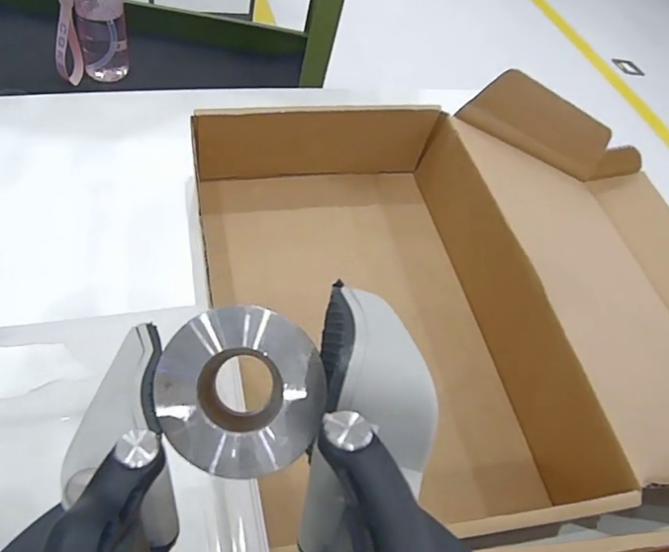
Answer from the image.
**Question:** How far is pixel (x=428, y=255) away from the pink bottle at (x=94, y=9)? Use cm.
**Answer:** 64.9 cm

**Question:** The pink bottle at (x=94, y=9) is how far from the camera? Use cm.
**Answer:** 69.5 cm

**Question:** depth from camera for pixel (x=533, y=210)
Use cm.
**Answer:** 39.7 cm

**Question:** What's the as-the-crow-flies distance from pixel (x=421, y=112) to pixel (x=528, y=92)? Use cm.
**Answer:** 9.5 cm

